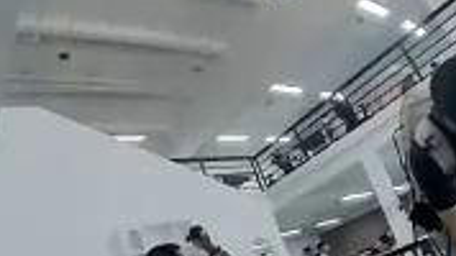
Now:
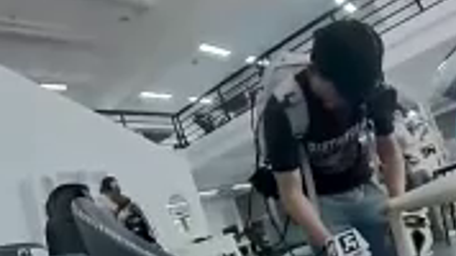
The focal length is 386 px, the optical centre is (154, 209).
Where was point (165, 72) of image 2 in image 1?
[240, 116]
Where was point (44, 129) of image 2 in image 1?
[130, 184]
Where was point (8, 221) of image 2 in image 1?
out of view
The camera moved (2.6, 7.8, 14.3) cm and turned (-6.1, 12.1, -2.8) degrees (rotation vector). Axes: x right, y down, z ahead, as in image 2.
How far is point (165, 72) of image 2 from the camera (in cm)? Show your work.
Same point in image 1: (240, 116)
Lens distortion: small
With the camera's turn undone = (240, 116) rotated by (6.1, -12.1, 2.8) degrees = (164, 77)
Shift in y = 77 - 72 = 5 px, too small to triangulate
Depth by eye ≈ 852.1 cm
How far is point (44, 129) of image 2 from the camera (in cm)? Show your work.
Same point in image 1: (130, 184)
Lens distortion: small
With the camera's turn undone = (130, 184) rotated by (6.1, -12.1, 2.8) degrees = (47, 137)
Shift in y = 137 - 129 = 8 px, too small to triangulate
Depth by eye ≈ 410.5 cm
